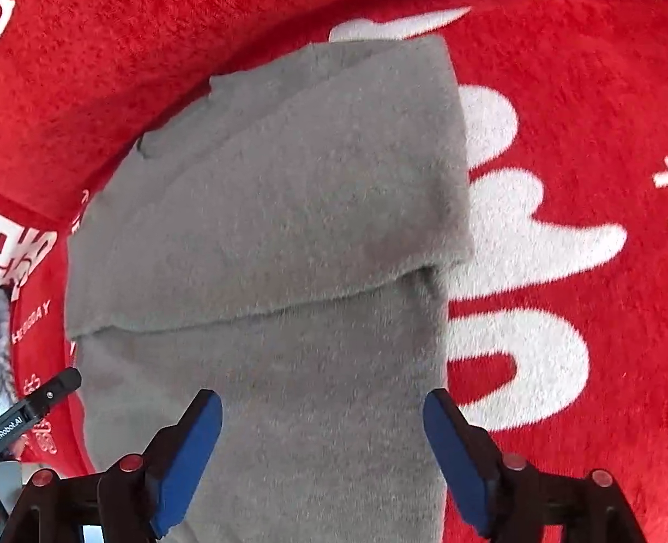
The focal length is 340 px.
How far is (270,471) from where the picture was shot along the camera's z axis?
0.595 feet

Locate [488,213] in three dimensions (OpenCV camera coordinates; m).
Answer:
(0.077, -0.030, 0.153)

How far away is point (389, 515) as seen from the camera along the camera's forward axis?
0.148 m

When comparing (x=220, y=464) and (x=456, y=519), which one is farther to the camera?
(x=220, y=464)

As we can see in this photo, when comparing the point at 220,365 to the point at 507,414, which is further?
the point at 220,365

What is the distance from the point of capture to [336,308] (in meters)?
0.175

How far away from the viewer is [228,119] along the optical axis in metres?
0.228

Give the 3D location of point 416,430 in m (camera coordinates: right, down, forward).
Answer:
(0.042, 0.079, 0.150)

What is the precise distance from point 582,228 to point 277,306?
170mm

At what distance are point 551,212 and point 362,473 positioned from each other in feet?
0.557

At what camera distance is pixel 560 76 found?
14.1 centimetres

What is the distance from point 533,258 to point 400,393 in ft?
0.306

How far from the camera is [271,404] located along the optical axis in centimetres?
18.5

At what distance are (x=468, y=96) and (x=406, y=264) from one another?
0.112 meters

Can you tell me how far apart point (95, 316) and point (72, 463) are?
1.241ft

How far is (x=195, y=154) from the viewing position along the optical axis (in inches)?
9.37

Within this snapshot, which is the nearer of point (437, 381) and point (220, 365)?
point (437, 381)

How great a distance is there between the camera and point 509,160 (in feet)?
0.502

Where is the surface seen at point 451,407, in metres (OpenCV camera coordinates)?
(0.038, 0.042, 0.095)

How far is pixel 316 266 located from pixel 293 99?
0.114 metres

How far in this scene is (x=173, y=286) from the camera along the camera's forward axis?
0.226m
